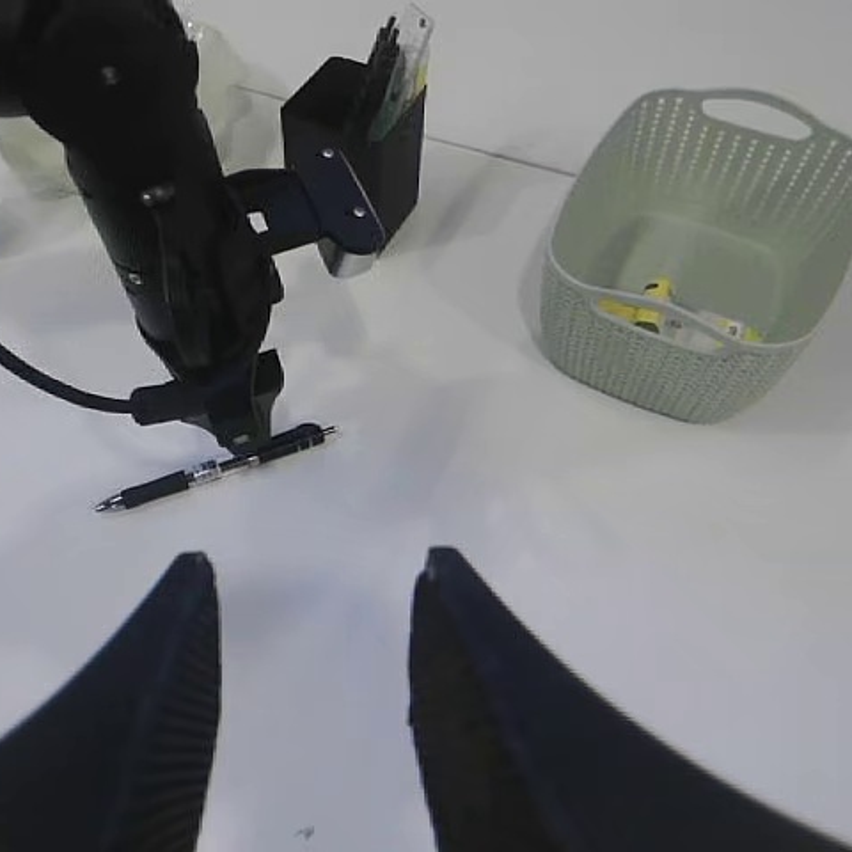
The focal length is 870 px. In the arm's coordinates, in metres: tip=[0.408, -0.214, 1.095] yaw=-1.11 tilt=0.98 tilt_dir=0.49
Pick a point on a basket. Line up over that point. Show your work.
Basket: at (579, 309)
Spot straight below the gripper: (335, 824)
Offset right in the picture: about 0.145 m
Offset up in the picture: about 0.251 m
Picture right, in the arm's axes = (cos(yaw), sin(yaw)) = (cos(-1.11), sin(-1.11)) = (0.445, -0.896)
Picture up, in the arm's axes = (-sin(yaw), cos(yaw)) = (0.896, 0.445)
Move = offset right * picture right + offset up * picture up = 0.145 * (0.445, -0.896) + 0.251 * (0.896, 0.445) = (0.289, -0.018) m
Goal = tip + move = (0.408, -0.214) + (0.289, -0.018) = (0.697, -0.232) m
Distance to move = sqrt(0.289^2 + (-0.018)^2) = 0.290 m
Lined up before moving (within 0.02 m)? 0.290 >= 0.02, so no
